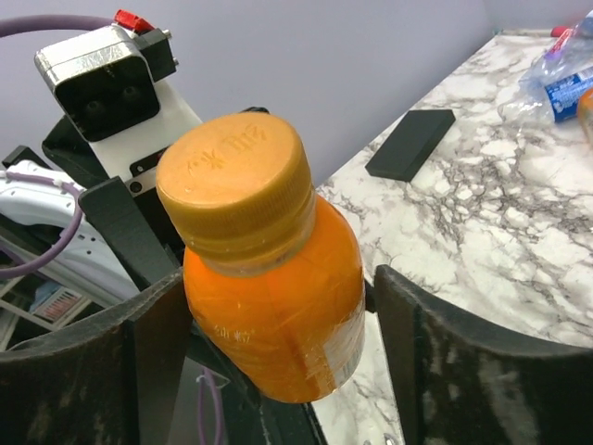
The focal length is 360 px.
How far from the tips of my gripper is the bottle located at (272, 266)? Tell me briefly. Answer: 46 millimetres, roughly.
